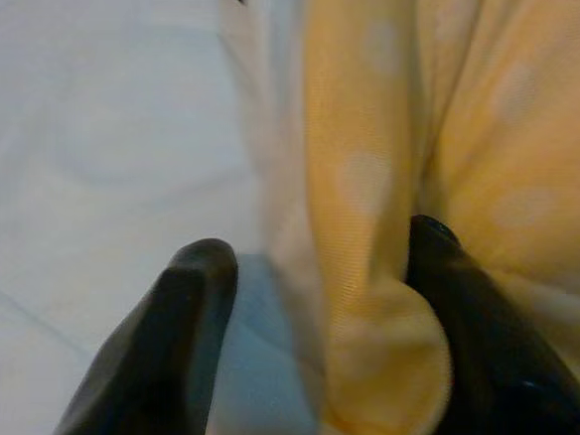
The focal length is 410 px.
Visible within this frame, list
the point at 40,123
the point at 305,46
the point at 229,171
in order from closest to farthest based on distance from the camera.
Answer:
the point at 305,46, the point at 229,171, the point at 40,123

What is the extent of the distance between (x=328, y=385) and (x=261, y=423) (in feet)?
0.075

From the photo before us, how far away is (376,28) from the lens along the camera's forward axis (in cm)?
7.9

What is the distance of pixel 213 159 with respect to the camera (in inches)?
4.77

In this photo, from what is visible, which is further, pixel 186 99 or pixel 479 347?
pixel 186 99

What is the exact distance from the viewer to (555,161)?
78mm

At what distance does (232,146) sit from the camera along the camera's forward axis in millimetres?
120

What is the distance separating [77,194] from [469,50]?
0.119 m

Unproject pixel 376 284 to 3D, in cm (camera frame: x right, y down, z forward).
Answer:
(1.5, 1.1, 6.8)

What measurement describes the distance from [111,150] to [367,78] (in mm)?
93

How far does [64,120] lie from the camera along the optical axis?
145mm

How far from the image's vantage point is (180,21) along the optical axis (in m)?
0.152

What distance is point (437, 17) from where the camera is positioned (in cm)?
8.9

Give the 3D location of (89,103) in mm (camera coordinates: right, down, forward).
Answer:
(-73, -42, 146)

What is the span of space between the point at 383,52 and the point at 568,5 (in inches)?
1.47

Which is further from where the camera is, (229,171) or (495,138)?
(229,171)

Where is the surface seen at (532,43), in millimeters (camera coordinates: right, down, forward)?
(50, -36, 83)

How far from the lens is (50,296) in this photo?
116 millimetres

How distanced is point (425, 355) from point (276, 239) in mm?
50

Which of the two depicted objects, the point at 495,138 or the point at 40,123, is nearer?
the point at 495,138

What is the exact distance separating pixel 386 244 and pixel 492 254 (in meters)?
0.027

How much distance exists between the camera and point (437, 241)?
2.96 inches

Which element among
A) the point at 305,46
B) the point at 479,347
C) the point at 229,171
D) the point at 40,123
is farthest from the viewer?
the point at 40,123
